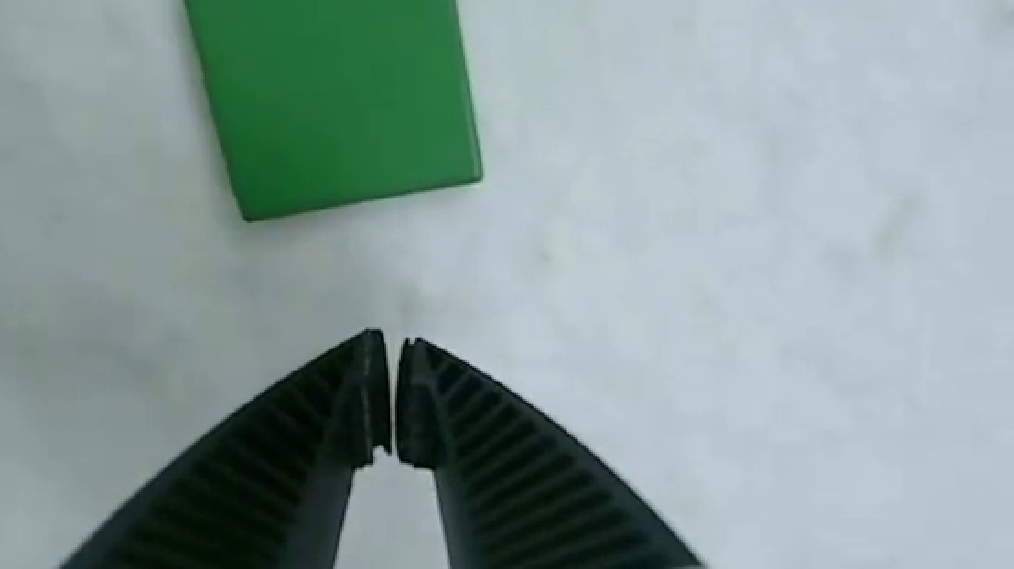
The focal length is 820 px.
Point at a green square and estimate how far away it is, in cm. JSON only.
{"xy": [328, 39], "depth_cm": 11.0}
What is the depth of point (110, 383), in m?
0.136
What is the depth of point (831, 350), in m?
0.136
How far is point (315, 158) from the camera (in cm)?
11.5
